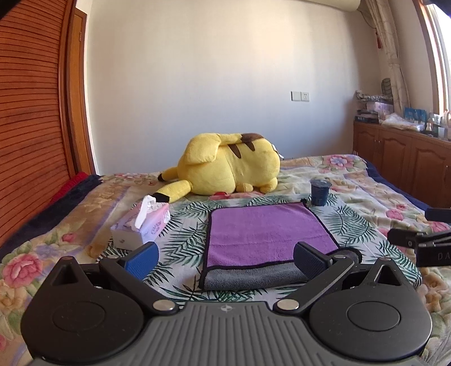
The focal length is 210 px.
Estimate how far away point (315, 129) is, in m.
1.705
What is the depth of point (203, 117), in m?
1.641
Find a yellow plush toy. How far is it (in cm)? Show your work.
Position in the image: (215, 163)
Edges: (211, 133), (217, 192)
Apparent span = √((217 − 211)² + (192 − 133)²) = 59 px
Physical span ≈ 21.6 cm
Distance from the camera = focal length × physical span ÷ apparent span = 210 × 21.6 ÷ 59 = 76.9 cm
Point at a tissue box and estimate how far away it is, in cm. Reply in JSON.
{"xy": [127, 239], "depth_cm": 41.3}
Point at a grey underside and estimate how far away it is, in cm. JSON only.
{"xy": [285, 273], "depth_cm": 32.6}
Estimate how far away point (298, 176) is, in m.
0.906
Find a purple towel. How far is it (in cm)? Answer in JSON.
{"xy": [254, 236], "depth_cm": 46.1}
